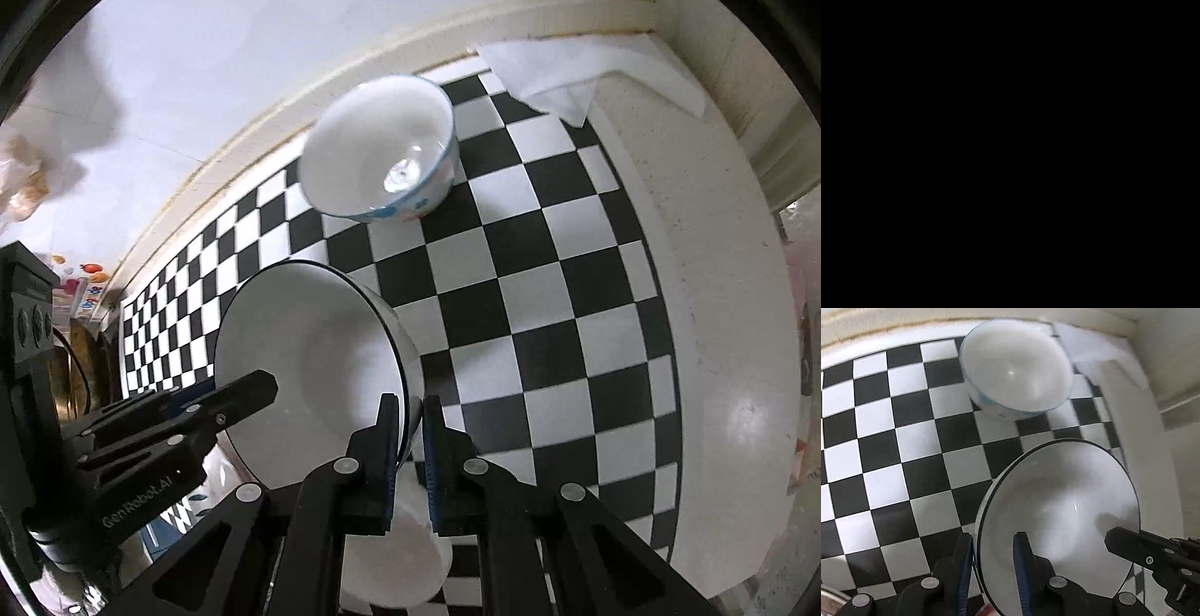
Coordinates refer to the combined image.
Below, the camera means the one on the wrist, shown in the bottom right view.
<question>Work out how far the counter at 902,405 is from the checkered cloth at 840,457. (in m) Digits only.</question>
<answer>0.090</answer>
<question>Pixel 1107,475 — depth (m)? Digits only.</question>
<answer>0.147</answer>
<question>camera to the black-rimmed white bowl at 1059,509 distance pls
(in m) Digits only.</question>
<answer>0.165</answer>
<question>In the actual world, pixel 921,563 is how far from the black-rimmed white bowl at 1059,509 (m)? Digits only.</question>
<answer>0.149</answer>
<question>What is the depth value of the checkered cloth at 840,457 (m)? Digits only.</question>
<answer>0.197</answer>
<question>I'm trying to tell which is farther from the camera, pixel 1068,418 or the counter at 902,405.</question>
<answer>pixel 1068,418</answer>
